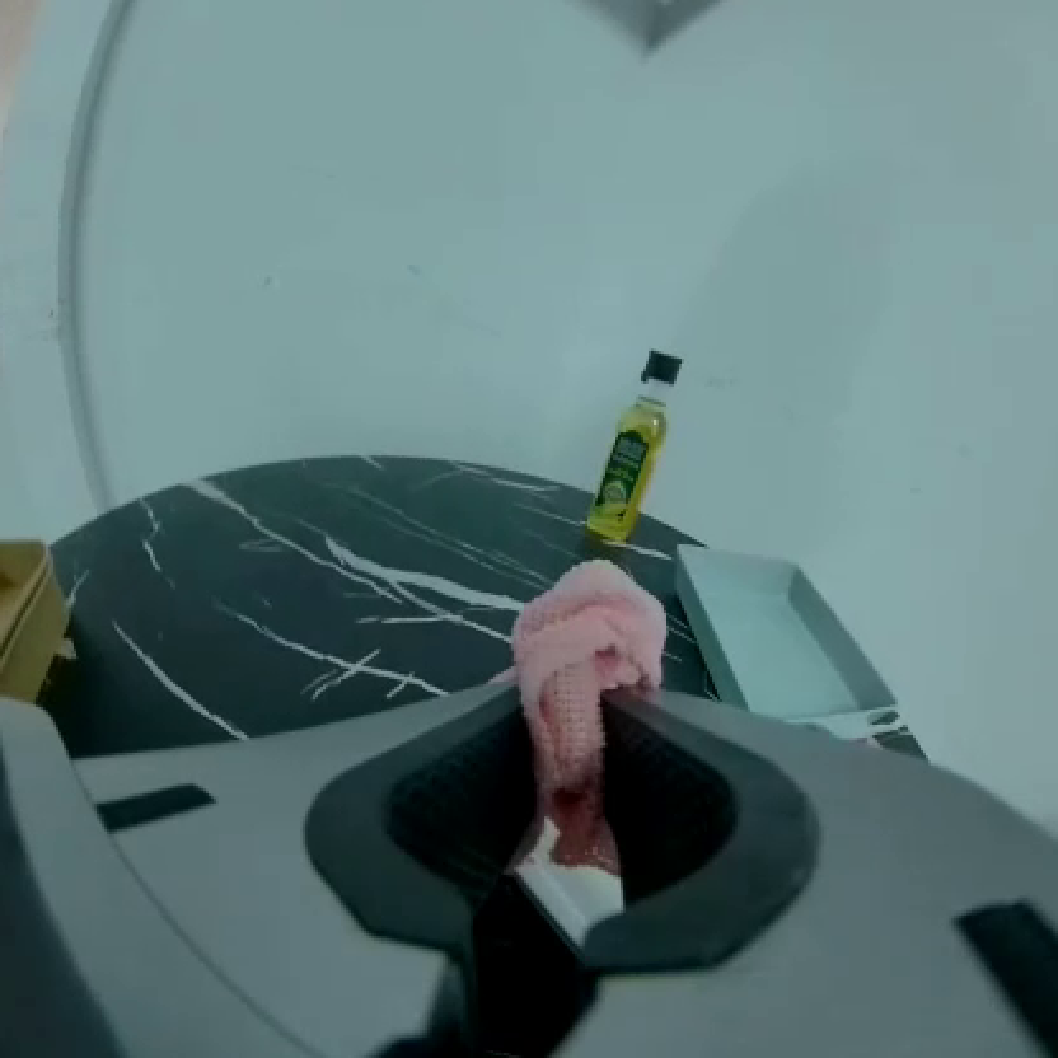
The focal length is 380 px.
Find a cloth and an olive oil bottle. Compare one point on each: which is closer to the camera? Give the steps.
Cloth: at (593, 632), depth ≈ 9.7 cm
Olive oil bottle: at (644, 425), depth ≈ 38.1 cm
Depths: 9.7 < 38.1
Answer: cloth
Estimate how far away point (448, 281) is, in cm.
63.3
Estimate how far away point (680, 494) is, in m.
0.734
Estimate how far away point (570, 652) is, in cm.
9.4
